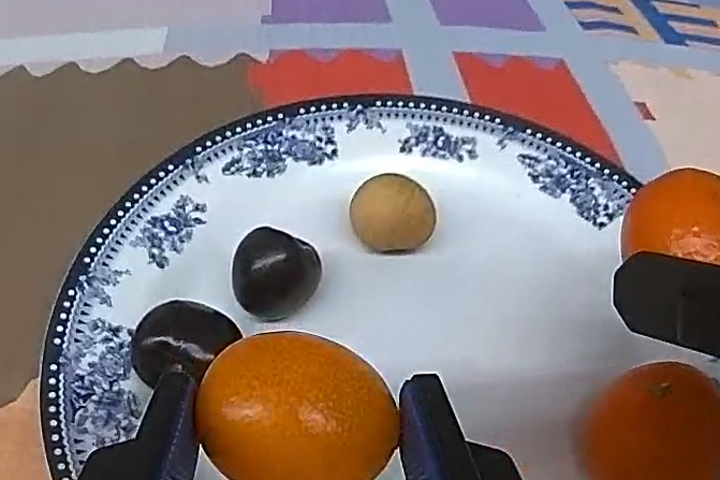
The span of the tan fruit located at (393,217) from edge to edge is 0.028 m.
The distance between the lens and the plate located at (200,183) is 0.226 m.
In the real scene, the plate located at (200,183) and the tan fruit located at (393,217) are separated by 0.068 m, point to point.
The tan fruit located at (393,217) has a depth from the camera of 0.204 m.
